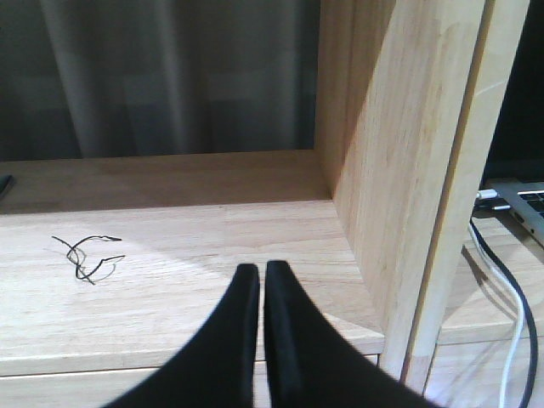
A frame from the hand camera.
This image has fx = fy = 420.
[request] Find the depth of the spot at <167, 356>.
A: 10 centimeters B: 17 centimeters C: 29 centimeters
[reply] C
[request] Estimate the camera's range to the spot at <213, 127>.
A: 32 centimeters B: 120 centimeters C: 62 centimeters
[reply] C
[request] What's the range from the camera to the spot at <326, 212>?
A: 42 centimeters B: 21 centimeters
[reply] A
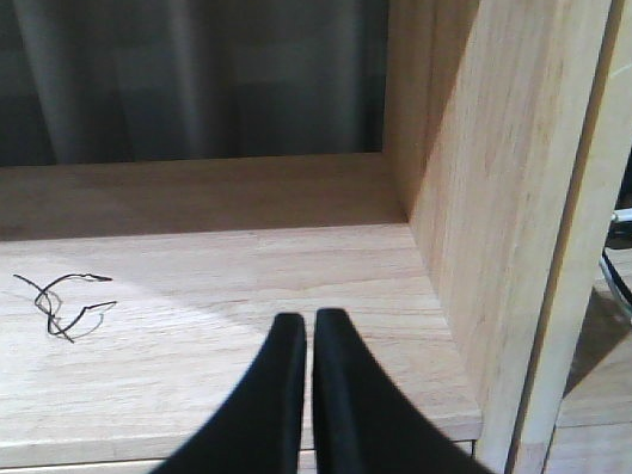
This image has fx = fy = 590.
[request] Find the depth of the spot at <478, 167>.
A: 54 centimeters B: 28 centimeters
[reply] B
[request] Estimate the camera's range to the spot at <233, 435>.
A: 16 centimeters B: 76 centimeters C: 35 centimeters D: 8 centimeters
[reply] D
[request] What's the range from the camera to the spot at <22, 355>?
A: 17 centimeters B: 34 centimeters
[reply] B
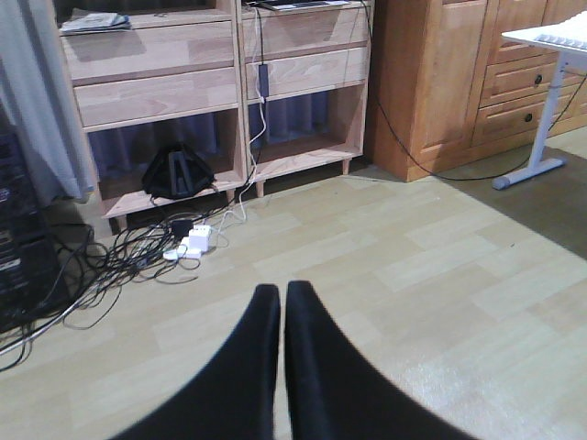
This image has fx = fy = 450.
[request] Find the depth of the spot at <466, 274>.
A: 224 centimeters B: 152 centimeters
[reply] B
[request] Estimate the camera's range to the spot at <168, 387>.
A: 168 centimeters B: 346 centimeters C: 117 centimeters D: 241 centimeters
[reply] C
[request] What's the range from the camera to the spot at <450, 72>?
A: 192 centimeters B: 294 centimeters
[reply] A
